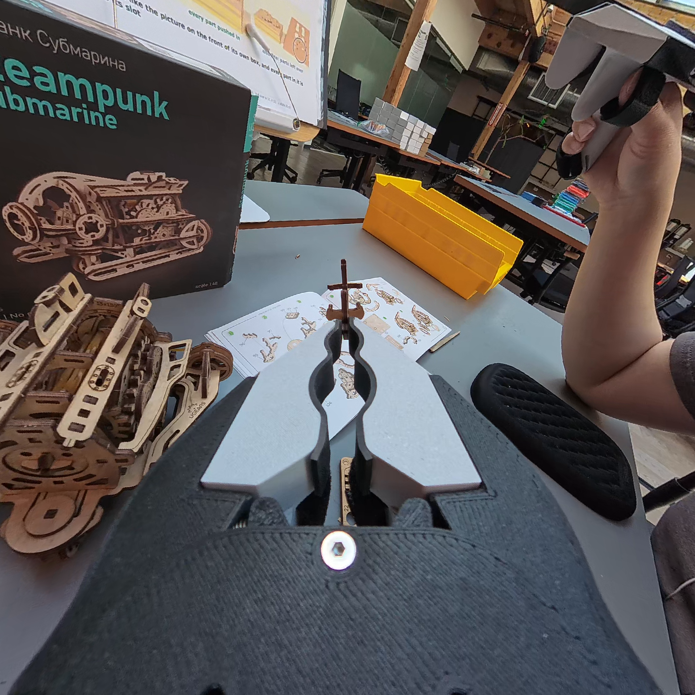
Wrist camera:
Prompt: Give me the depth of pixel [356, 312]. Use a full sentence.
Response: Pixel [356, 312] lies at roughly 14.6 cm from the camera.

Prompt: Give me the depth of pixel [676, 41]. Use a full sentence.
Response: Pixel [676, 41] lies at roughly 19.6 cm from the camera.

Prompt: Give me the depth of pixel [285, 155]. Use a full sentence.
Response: Pixel [285, 155] lies at roughly 225.1 cm from the camera.

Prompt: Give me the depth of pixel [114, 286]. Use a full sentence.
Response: Pixel [114, 286] lies at roughly 23.0 cm from the camera.

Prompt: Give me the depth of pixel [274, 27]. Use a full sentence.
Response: Pixel [274, 27] lies at roughly 32.8 cm from the camera.

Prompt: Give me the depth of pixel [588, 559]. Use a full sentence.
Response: Pixel [588, 559] lies at roughly 23.6 cm from the camera.

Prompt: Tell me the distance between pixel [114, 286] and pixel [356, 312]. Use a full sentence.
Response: Measured in 3D, the distance from pixel [114, 286] to pixel [356, 312] is 20.8 cm.

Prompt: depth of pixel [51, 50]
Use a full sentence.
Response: From where the picture was taken, pixel [51, 50] is about 13.6 cm away.

